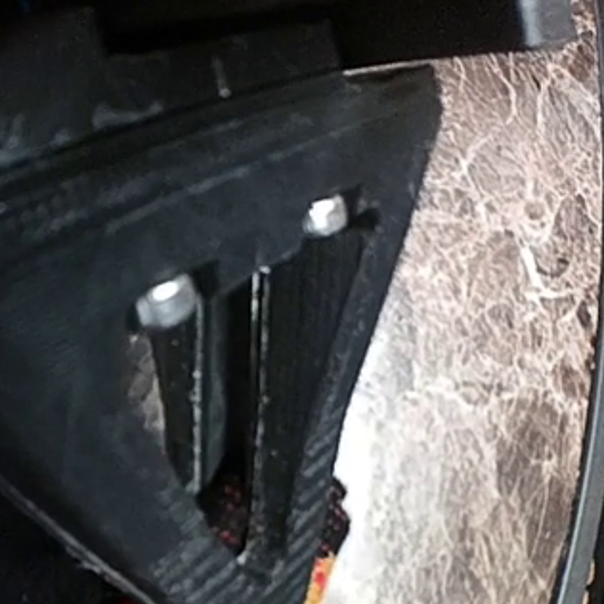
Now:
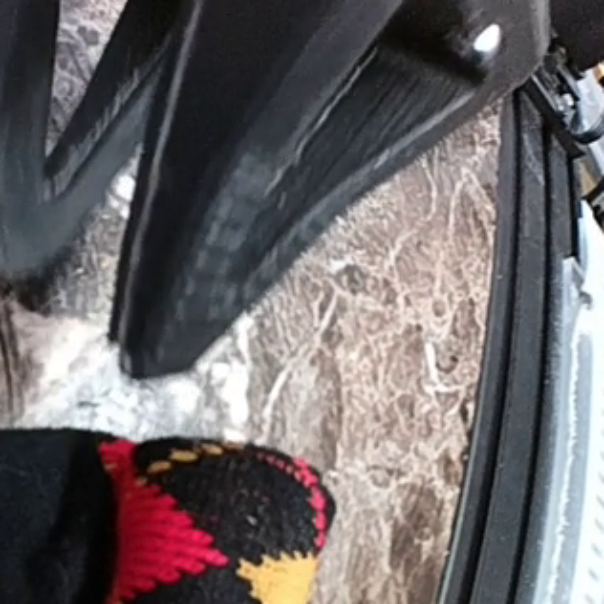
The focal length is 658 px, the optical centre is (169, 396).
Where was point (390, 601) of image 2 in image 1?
[504, 529]
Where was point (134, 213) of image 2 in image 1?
moved
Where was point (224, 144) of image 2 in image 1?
moved
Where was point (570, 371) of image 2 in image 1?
out of view
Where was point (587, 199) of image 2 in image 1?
out of view
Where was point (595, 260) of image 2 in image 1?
out of view
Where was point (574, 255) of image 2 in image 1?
out of view
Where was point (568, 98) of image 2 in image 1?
out of view
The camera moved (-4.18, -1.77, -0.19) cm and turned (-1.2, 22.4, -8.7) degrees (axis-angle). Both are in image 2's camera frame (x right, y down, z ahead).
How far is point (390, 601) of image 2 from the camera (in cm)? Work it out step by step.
In image 1: (504, 529)
Lens distortion: too large to triangulate
Depth by eye ≈ 15.4 cm
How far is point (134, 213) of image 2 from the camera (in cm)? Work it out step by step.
In image 1: it moved, so can't triangulate
Depth by eye ≈ 7.0 cm
